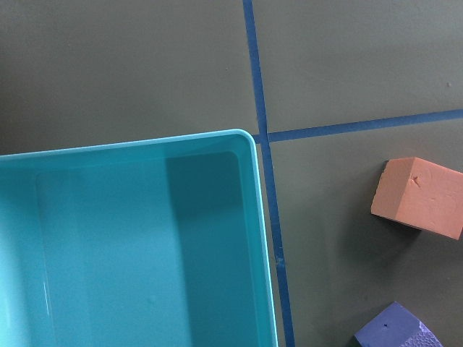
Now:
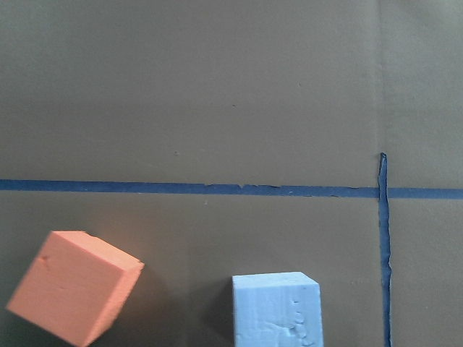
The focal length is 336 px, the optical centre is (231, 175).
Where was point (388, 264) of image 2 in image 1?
out of view
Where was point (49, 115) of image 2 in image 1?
[336, 67]
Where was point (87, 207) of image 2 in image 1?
[384, 140]
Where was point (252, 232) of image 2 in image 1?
out of view
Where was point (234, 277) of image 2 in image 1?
out of view
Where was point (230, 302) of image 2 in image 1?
out of view
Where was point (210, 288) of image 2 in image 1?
out of view
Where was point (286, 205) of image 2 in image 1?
out of view
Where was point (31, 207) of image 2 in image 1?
[339, 147]
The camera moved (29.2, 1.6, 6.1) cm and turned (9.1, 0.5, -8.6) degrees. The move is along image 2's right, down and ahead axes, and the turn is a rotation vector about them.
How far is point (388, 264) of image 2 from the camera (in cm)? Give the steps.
Match in image 1: out of view, so can't triangulate
Depth ≈ 30.8 cm
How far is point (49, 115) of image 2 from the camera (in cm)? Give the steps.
Match in image 1: (336, 67)
Lens distortion: small
Corrected for the turn = (336, 67) rotated by (-9.1, -0.5, 8.6) degrees = (340, 139)
Parallax in x = 340 - 49 = 291 px
Pixels from centre = 340 - 231 = 109 px
Depth = (focal length · move right - pixels from centre · move ahead) / parallax = (336 · 29.2 - 109 · 6.1) / 291 = (9811.2 - 664.9) / 291 = 9146.3 / 291 = 31.4 cm
